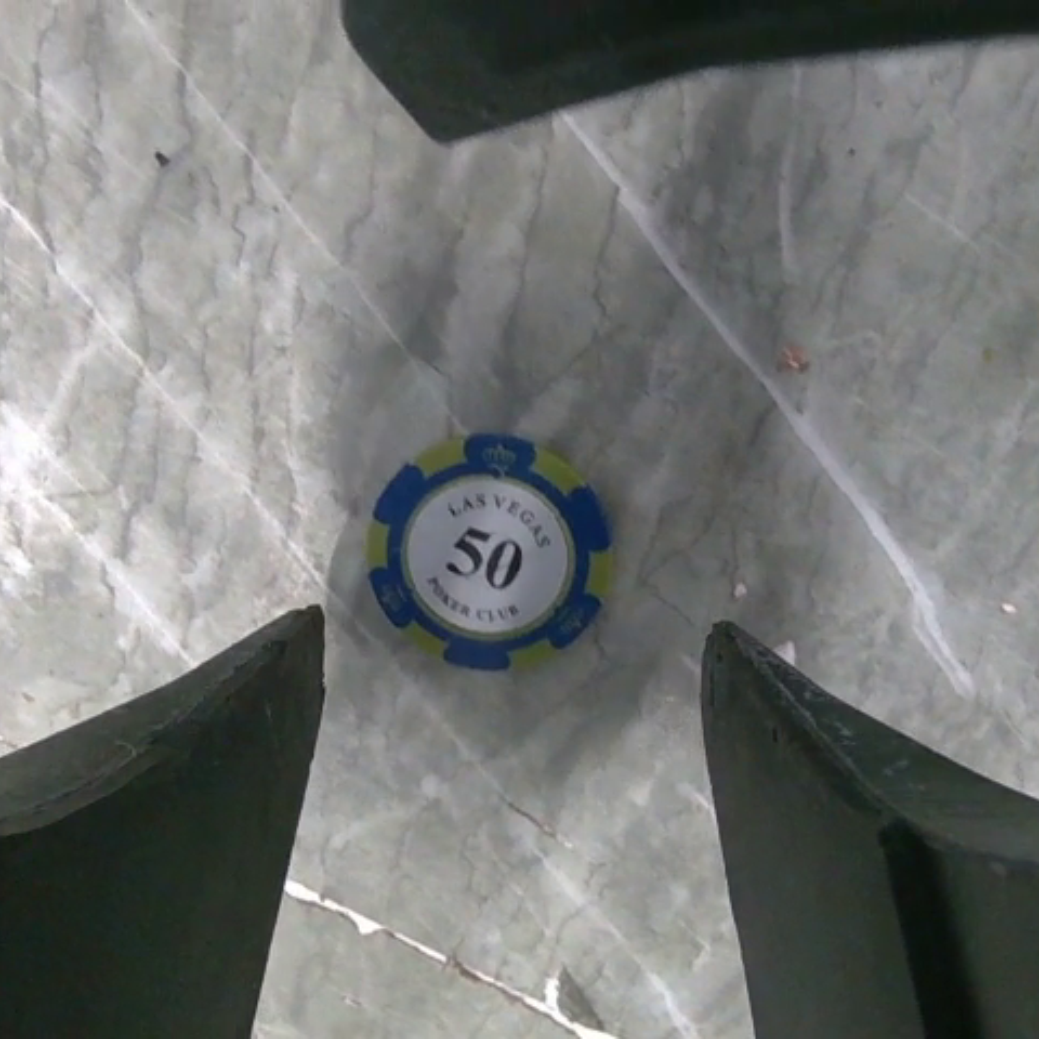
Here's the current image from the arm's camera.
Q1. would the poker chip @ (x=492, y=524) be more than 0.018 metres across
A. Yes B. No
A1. A. Yes

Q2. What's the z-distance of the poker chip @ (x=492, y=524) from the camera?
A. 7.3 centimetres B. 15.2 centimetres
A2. B. 15.2 centimetres

